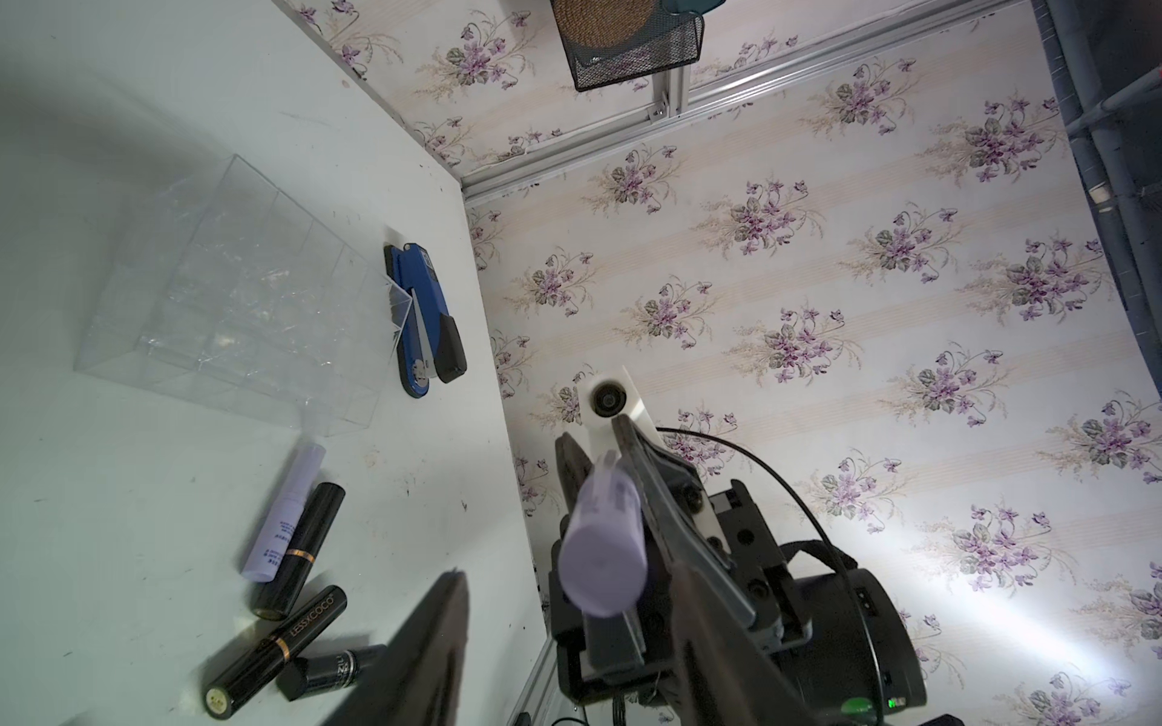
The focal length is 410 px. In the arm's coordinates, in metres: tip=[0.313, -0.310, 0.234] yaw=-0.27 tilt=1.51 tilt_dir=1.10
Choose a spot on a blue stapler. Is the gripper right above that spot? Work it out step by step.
Blue stapler: at (430, 349)
Where the gripper would land: left of the picture
Gap right in the picture: about 0.113 m
Gap up in the picture: about 0.296 m
Picture right, in the arm's axes = (cos(yaw), sin(yaw)) = (cos(-0.27), sin(-0.27)) = (0.964, -0.267)
Picture up, in the arm's axes = (-sin(yaw), cos(yaw)) = (0.267, 0.964)
Move = gap right * picture right + gap up * picture up = 0.113 * (0.964, -0.267) + 0.296 * (0.267, 0.964) = (0.188, 0.255) m
New position = tip + move = (0.313, -0.310) + (0.188, 0.255) = (0.501, -0.055) m
Distance to move = sqrt(0.188^2 + 0.255^2) = 0.317 m
Lined up (within 0.02 m)? 0.317 >= 0.02, so no
